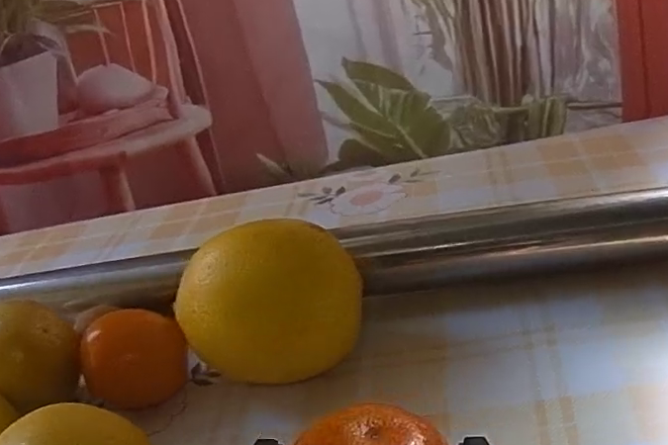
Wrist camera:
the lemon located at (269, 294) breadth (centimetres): 6.2
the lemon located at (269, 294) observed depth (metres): 0.227
